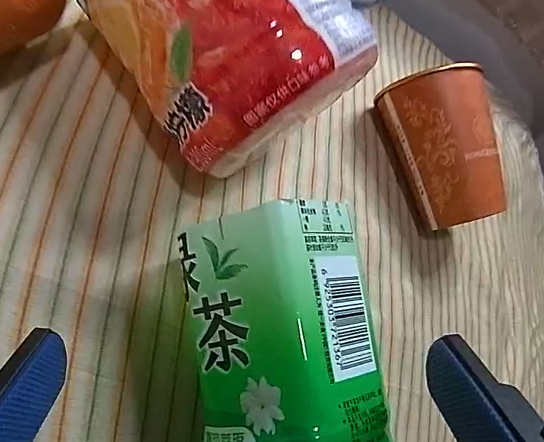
**Depth to the spot at column 400, row 387, please.
[A] 8.0 in
[B] 3.8 in
[C] 0.9 in
[D] 1.8 in**
[A] 8.0 in

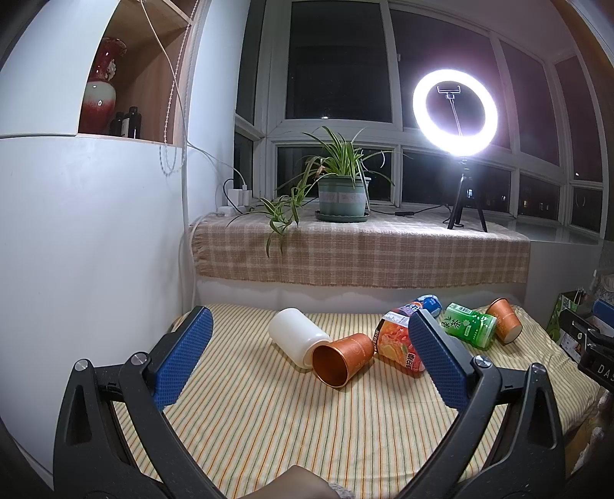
**Depth to the spot at column 297, row 123, please.
[A] 44.4 in
[B] 23.7 in**
[A] 44.4 in

